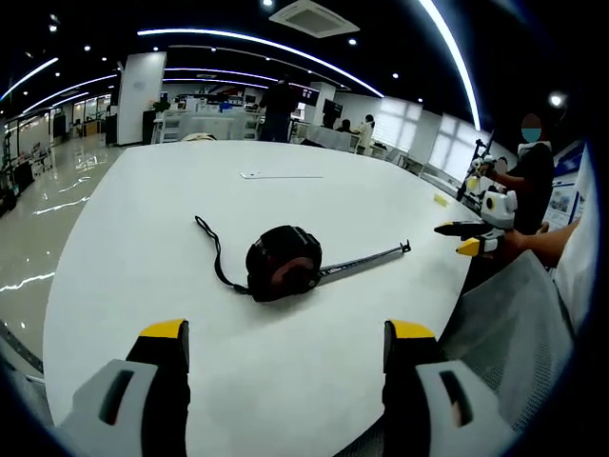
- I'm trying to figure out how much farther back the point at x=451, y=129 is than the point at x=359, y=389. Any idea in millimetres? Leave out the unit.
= 3606
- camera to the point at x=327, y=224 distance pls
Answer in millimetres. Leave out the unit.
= 422
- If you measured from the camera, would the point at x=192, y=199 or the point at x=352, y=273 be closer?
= point at x=352, y=273
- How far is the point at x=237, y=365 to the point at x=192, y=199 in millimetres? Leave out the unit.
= 347
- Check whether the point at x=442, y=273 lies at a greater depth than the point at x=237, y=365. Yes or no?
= Yes.
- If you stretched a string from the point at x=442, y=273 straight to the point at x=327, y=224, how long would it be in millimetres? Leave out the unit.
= 291
